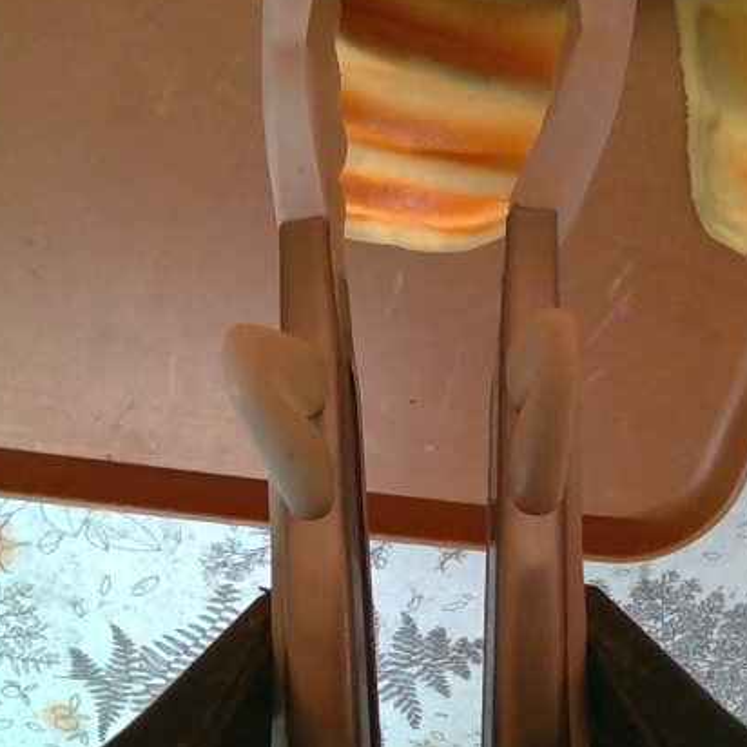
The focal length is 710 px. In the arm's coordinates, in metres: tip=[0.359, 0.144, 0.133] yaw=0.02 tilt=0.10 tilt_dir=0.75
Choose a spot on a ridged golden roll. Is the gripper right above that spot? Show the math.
Ridged golden roll: pixel (446, 109)
Where the gripper would land: (389, 340)
Offset right in the picture ≈ 0.012 m
Offset up in the picture ≈ 0.064 m
Picture right, in the arm's axes = (cos(yaw), sin(yaw)) = (cos(0.02), sin(0.02)) = (1.000, 0.020)
Picture up, in the arm's axes = (-sin(yaw), cos(yaw)) = (-0.020, 1.000)
Move = offset right * picture right + offset up * picture up = 0.012 * (1.000, 0.020) + 0.064 * (-0.020, 1.000) = (0.011, 0.064) m
New position = tip + move = (0.359, 0.144) + (0.011, 0.064) = (0.370, 0.208) m
Distance to move = sqrt(0.011^2 + 0.064^2) = 0.065 m
Lined up (within 0.02 m)? 0.065 >= 0.02, so no
